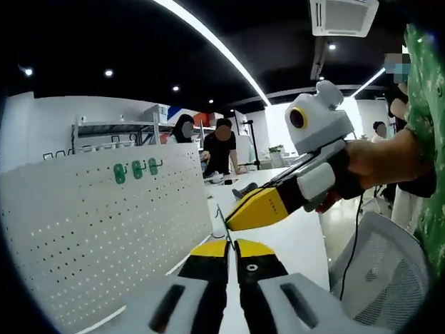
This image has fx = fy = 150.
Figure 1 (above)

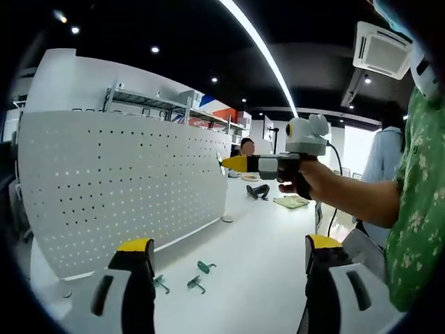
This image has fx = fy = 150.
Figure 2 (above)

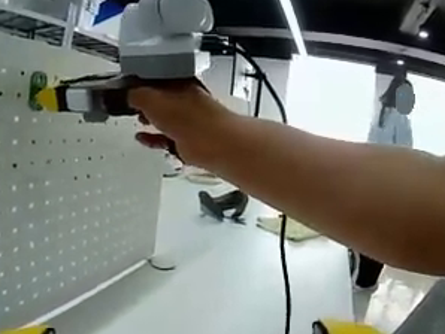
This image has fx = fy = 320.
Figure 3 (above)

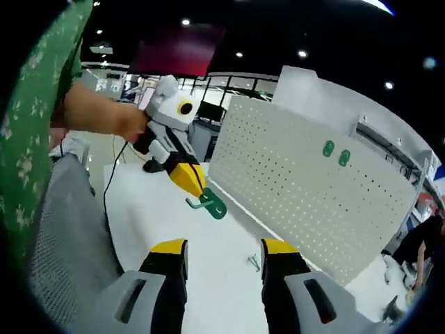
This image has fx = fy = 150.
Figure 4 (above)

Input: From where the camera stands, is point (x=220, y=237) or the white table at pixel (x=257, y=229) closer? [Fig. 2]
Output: Point (x=220, y=237)
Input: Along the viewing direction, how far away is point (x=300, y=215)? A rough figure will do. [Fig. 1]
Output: About 58 cm
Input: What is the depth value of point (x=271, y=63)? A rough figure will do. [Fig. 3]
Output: About 588 cm
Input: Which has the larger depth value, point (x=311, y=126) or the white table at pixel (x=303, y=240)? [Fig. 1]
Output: The white table at pixel (x=303, y=240)
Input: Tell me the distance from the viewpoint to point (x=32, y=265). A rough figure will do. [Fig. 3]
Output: About 33 cm
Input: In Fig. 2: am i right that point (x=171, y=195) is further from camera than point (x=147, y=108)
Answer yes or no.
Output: No
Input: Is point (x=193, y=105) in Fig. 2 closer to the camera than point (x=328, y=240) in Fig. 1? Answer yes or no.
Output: No
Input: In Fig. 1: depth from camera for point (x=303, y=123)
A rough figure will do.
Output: About 14 cm
